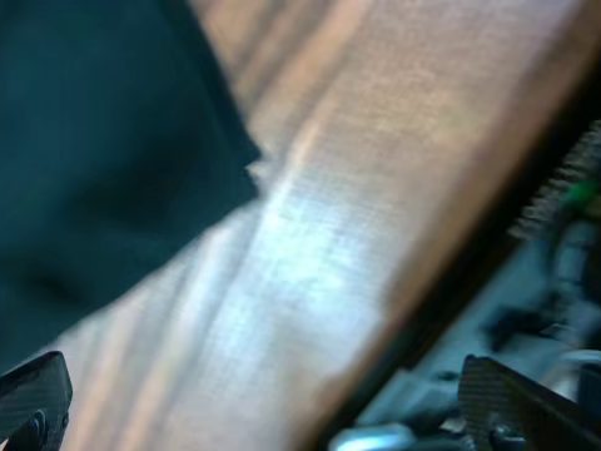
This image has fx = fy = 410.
(1) what depth is the surface at <569, 303> at
Solution: 0.173m
(2) Is the surface at <272, 271> farther from the camera than the surface at <396, 108>, or is it the other way around?
Solution: the surface at <272, 271>
(3) Between the surface at <356, 341> and the surface at <267, 243>, which is at greater depth?
Solution: the surface at <356, 341>
